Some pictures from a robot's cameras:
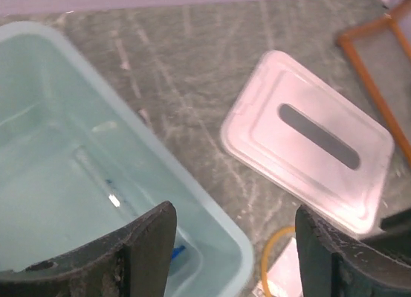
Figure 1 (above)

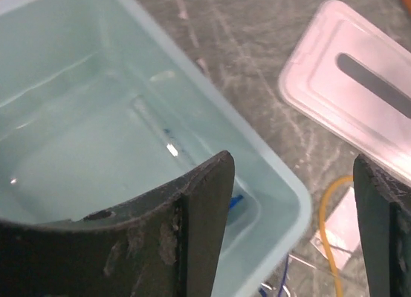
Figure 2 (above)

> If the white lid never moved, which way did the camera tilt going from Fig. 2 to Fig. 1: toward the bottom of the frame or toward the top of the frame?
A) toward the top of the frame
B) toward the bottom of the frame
A
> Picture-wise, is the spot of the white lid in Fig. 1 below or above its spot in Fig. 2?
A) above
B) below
B
